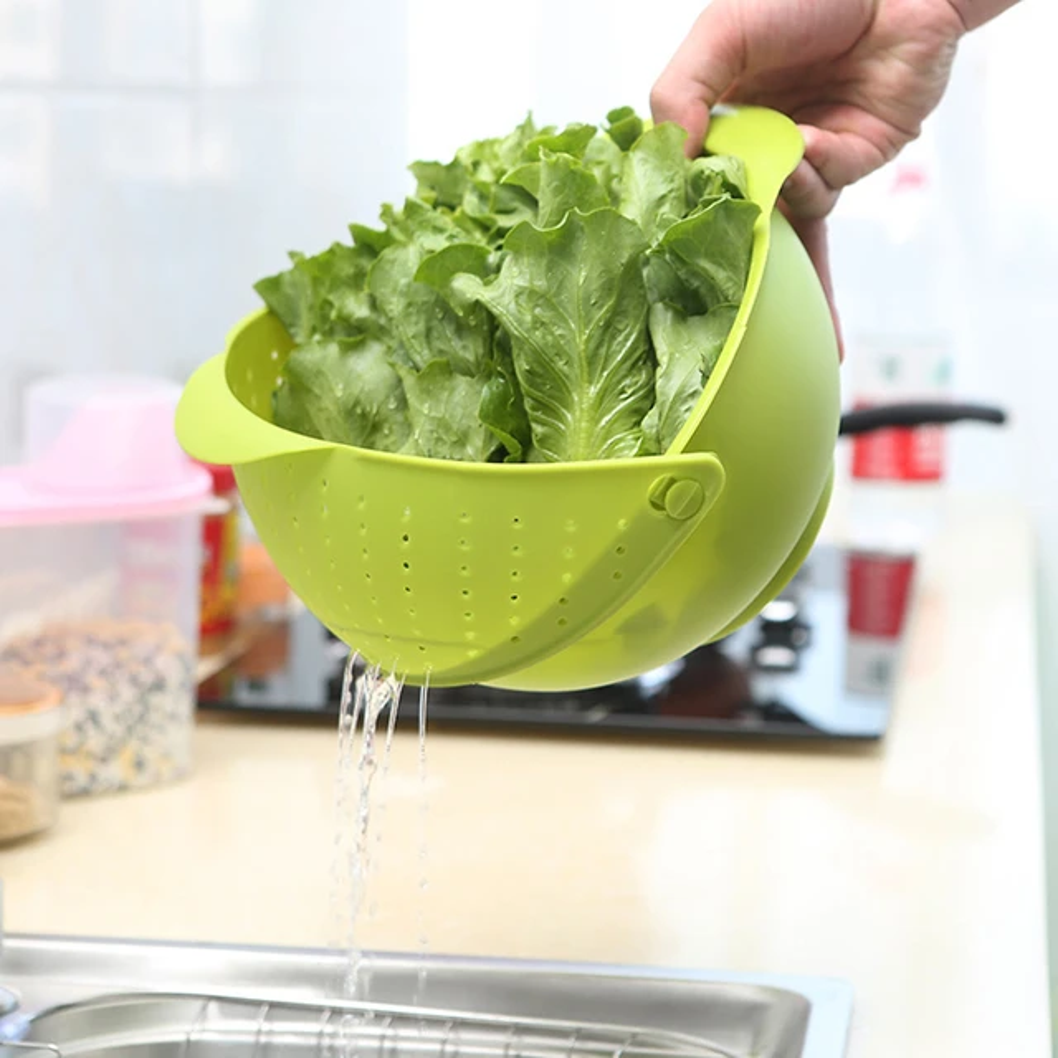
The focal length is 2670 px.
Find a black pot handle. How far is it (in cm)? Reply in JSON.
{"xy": [918, 415], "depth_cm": 208.7}
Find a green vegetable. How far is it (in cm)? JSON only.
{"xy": [523, 301], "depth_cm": 111.8}
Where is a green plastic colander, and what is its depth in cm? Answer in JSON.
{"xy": [559, 519], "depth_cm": 106.0}
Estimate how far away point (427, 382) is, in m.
1.14
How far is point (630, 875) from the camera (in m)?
1.41
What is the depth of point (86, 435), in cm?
146.9
